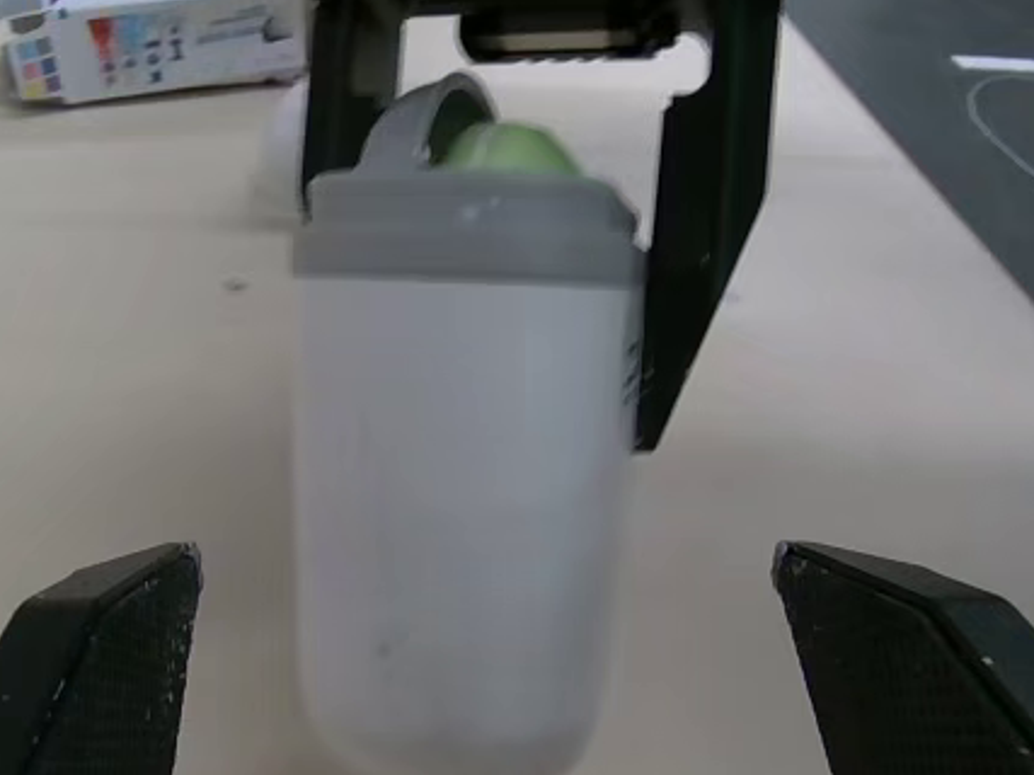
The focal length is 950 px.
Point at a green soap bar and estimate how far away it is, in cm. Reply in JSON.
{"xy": [487, 146], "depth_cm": 12.0}
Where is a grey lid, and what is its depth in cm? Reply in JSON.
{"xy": [391, 219], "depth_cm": 10.9}
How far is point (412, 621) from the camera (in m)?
0.12
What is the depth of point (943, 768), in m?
0.07
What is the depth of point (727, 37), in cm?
13.6
